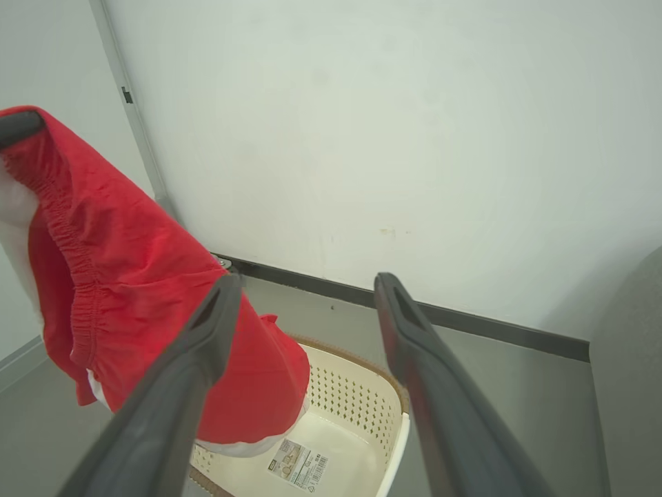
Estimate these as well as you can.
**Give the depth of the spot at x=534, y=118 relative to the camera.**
48.9 centimeters

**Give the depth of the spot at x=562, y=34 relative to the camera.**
43.3 centimeters

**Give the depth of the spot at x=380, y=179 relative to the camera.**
64.1 centimeters

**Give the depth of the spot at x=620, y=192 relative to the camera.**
47.9 centimeters

